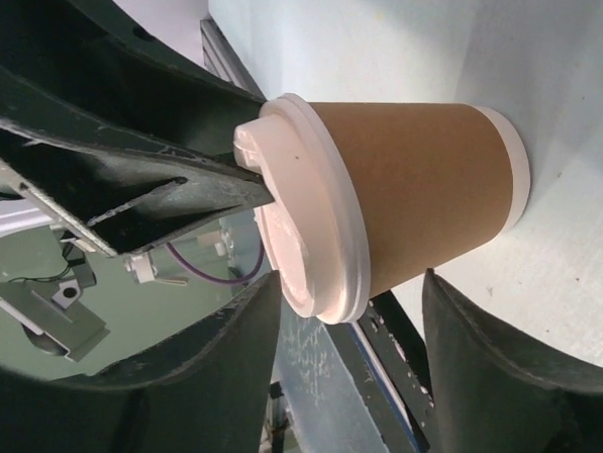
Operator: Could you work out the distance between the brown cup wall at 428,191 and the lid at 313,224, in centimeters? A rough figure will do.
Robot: 5 cm
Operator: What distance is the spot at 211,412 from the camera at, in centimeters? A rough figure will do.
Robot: 8 cm
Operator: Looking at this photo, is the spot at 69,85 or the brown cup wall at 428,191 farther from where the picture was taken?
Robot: the spot at 69,85
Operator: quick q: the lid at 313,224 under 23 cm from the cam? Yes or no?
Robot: yes
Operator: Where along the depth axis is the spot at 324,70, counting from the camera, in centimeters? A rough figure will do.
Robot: 34 cm
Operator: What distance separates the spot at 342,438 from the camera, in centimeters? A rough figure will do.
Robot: 52 cm
